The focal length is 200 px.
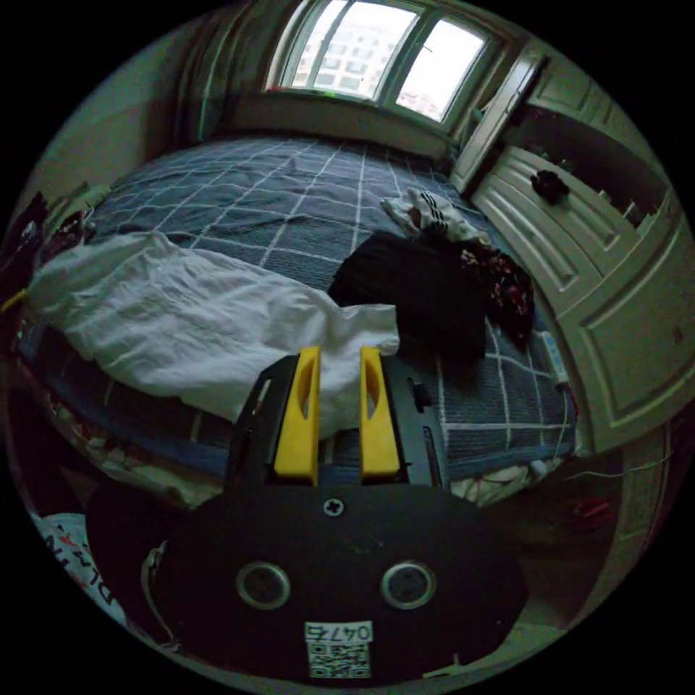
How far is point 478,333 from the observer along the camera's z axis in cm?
47.6

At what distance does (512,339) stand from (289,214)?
94.7cm

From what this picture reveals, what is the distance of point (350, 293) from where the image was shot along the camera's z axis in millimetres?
479

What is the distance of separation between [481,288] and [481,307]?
0.309 feet

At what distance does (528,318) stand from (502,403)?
1.348ft

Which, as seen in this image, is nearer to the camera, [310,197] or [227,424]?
[227,424]

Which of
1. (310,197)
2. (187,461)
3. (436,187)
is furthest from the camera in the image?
(436,187)

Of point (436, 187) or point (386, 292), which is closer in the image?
point (386, 292)

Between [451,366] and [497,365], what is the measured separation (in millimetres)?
207

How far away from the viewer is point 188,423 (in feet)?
0.936

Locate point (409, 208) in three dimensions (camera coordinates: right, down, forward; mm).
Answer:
(294, -679, 788)

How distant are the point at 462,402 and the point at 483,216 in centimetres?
151.9

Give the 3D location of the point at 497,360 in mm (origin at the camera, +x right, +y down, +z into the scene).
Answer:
(481, 25, 544)

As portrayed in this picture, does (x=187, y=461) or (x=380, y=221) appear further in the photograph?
(x=380, y=221)

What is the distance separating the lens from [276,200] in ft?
2.153

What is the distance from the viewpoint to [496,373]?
52.1 centimetres

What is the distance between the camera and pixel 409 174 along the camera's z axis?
1.276 m

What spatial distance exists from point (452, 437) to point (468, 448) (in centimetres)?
6.0

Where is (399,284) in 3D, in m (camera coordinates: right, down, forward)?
(0.134, -0.171, 0.484)

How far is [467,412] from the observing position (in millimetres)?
442

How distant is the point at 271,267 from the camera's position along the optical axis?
49.1 centimetres

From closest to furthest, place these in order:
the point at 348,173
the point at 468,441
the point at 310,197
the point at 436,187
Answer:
the point at 468,441, the point at 310,197, the point at 348,173, the point at 436,187

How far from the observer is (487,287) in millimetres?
616
